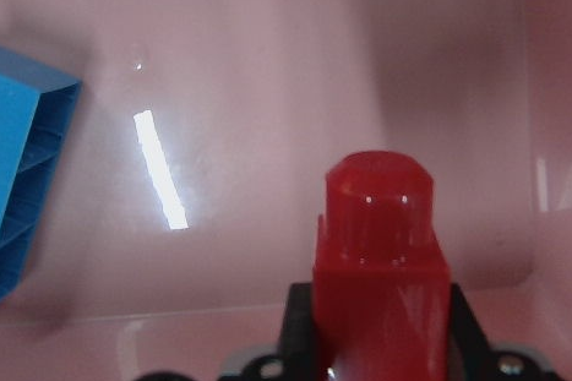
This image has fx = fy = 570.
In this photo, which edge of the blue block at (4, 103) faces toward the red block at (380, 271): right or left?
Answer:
right
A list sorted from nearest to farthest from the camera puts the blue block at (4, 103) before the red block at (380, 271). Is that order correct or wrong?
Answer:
wrong
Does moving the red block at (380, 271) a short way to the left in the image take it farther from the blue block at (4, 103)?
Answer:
no
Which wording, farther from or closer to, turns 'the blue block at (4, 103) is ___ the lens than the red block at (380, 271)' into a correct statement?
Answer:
farther from
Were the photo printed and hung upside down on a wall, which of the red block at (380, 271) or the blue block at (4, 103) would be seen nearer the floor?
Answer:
the blue block
